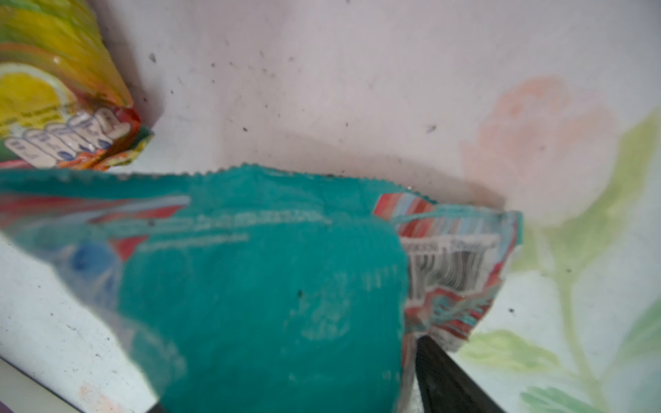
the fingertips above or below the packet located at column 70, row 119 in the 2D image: Below.
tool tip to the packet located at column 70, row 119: 11.6 cm.
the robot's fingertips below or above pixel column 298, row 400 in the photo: Above.
